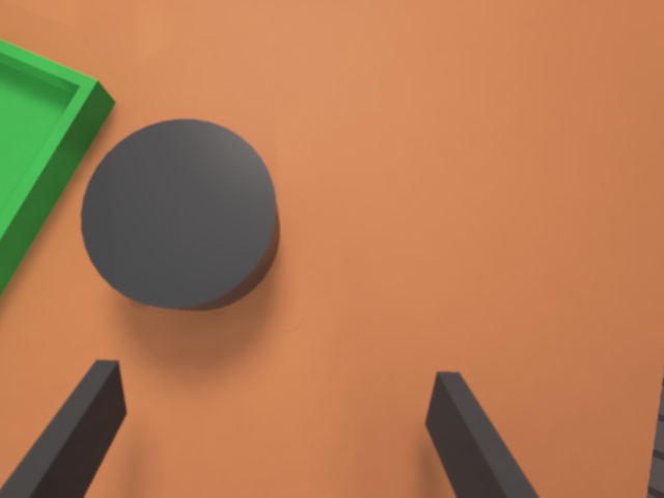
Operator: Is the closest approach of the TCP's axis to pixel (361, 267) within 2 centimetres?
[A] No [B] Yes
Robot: A
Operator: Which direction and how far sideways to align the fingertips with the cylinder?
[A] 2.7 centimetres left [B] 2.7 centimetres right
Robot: A
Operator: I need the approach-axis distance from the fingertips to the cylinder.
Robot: 2.1 centimetres
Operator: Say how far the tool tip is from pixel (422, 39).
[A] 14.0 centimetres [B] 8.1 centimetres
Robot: A
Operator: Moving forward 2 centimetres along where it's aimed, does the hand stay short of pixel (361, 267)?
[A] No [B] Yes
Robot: B
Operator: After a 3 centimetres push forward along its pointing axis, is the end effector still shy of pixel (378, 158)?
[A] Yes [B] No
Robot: A
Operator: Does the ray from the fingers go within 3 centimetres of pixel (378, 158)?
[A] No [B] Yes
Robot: A
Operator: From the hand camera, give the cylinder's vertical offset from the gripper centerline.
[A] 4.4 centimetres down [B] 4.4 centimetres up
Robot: B
